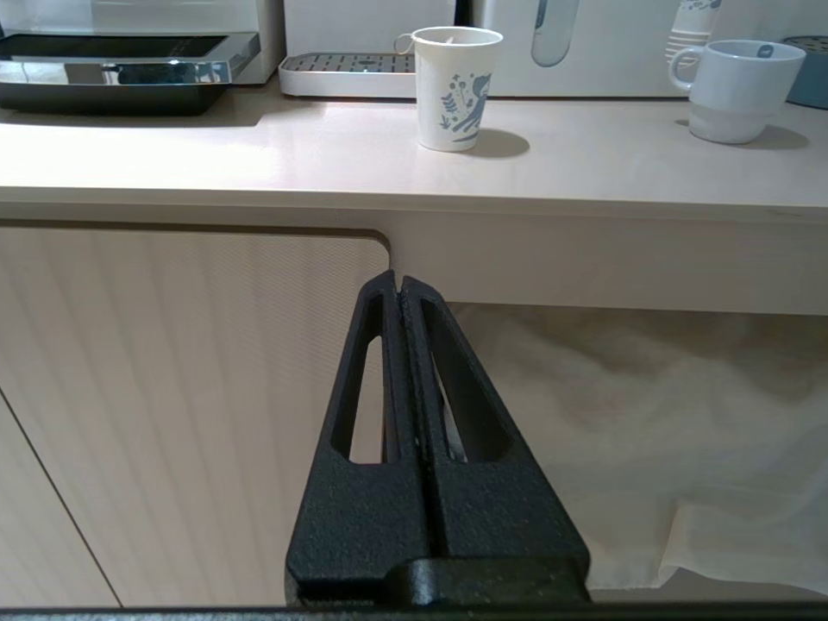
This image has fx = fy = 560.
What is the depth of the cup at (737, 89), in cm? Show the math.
Physical size ≈ 9.7 cm
Opposite edges: (737, 40), (737, 143)
Size in the image = 143 - 40 = 103 px
Distance from the camera = focal length · physical size / size in the image = 560 · 9.7 / 103 = 52.7 cm
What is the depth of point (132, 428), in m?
0.621
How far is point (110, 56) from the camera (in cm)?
56.4
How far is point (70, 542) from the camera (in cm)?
79.5
